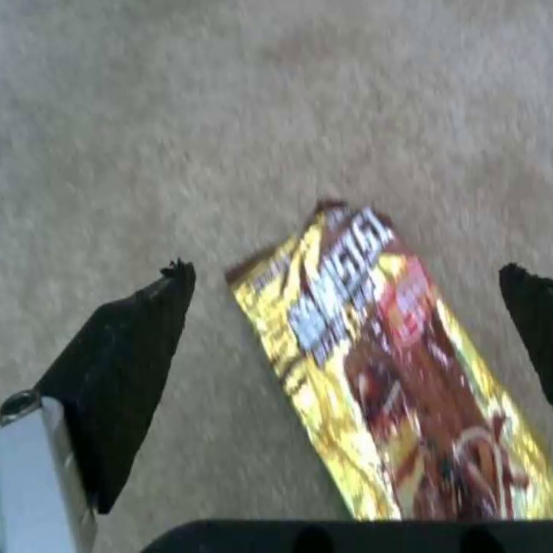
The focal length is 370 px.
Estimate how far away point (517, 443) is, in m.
0.133
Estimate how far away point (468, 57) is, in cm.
23.6
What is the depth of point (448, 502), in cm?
12.7
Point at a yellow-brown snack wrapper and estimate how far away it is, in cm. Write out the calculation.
Location: (394, 369)
Opposite edges: (316, 451), (474, 346)
Size in pixels = √((474 - 316)² + (451 - 346)²) = 190 px
Actual size ≈ 6.9 cm
Depth = focal length · actual size / size in pixels = 370 · 6.9 / 190 = 13.4 cm
